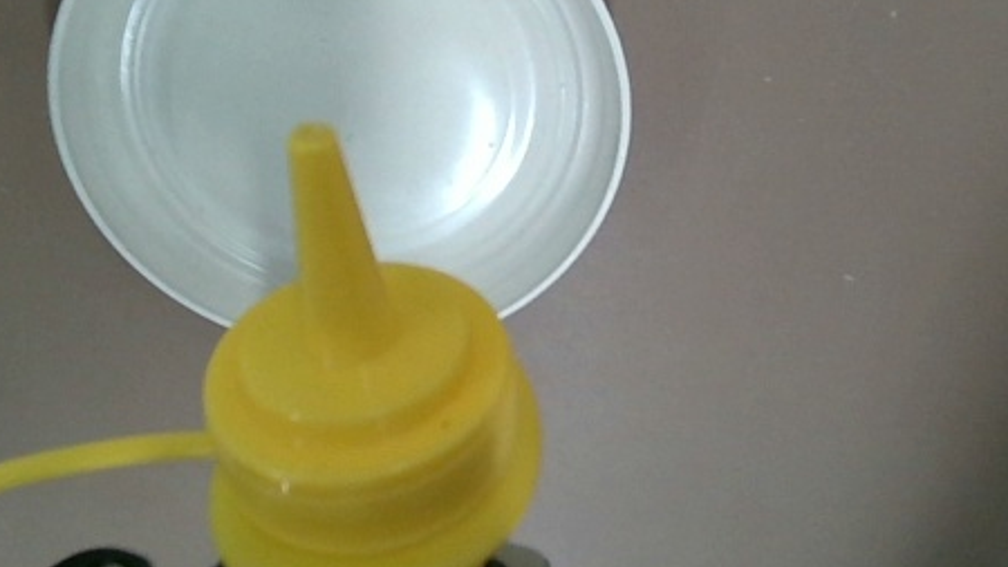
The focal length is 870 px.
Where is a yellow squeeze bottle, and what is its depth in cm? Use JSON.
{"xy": [372, 424], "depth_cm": 9.7}
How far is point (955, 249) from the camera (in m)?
0.368
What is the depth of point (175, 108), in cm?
31.5
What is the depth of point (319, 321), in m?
0.102
